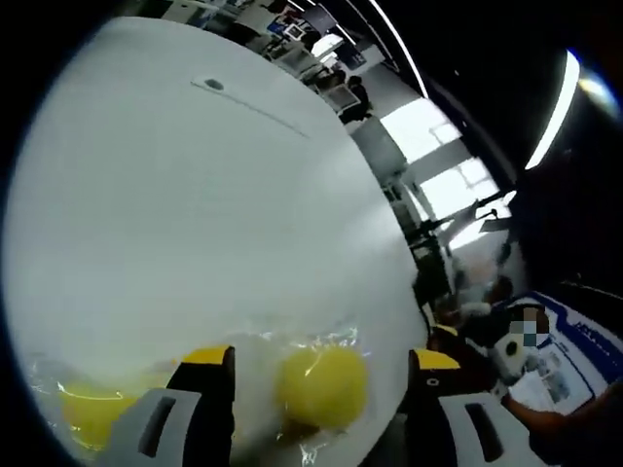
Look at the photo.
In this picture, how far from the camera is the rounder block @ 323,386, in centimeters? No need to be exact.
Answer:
13 cm
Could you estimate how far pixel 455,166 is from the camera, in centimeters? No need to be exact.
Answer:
353 cm
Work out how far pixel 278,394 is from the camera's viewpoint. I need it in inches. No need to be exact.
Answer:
5 in
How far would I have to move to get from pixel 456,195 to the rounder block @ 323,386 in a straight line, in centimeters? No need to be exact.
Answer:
467 cm
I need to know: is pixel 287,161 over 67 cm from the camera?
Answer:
nope
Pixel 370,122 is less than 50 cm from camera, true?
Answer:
nope
